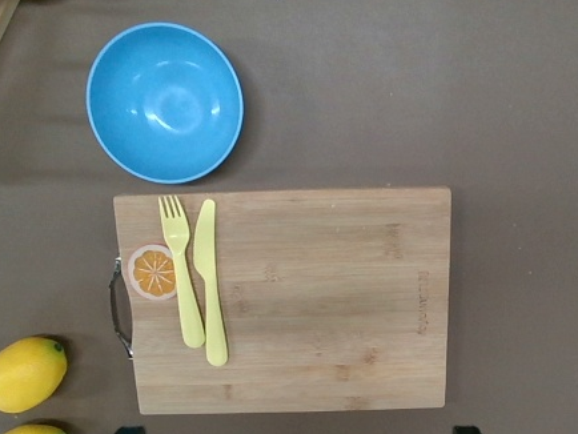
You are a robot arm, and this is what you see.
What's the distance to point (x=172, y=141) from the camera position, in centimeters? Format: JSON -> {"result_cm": 49.8}
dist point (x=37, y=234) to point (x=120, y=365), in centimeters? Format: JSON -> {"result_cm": 15.8}
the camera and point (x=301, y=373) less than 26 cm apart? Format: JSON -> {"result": false}
